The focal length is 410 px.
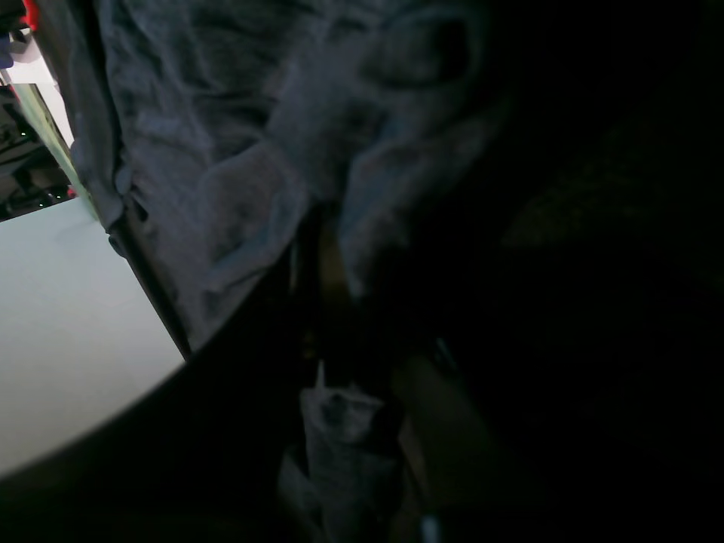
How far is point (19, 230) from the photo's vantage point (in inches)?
39.55

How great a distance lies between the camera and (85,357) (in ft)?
2.672

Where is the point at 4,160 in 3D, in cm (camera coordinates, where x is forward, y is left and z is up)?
(268.6, 238.3, 74.2)

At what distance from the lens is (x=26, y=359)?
2.766 feet

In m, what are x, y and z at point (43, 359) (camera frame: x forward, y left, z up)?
(0.836, 0.658, -0.181)

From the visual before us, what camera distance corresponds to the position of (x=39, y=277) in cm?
92.6

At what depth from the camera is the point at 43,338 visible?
0.856 metres

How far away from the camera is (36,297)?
2.972 ft

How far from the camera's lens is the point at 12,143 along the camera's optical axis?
2732mm

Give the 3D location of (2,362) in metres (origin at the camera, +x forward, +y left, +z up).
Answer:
(0.857, 0.763, -0.193)

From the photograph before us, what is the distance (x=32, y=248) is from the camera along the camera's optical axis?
96.9 centimetres

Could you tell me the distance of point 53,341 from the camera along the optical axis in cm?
84.8
